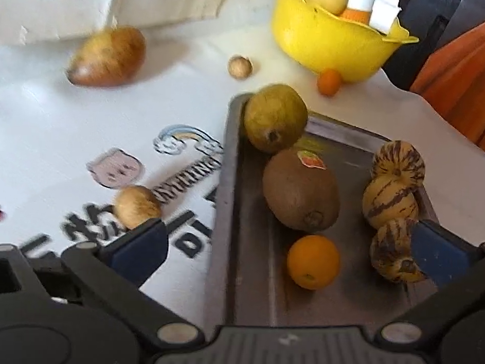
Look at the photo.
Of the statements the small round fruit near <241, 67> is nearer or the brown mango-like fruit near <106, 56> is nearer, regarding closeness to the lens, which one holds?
the brown mango-like fruit is nearer
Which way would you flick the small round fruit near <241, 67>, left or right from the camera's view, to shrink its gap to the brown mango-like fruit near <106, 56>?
left
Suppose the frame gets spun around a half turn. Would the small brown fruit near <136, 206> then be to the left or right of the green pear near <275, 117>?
right
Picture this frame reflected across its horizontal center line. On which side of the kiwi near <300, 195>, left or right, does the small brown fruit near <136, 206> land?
left
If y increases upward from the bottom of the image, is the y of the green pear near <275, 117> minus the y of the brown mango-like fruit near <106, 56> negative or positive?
negative
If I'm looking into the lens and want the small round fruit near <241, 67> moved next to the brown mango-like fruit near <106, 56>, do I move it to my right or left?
right
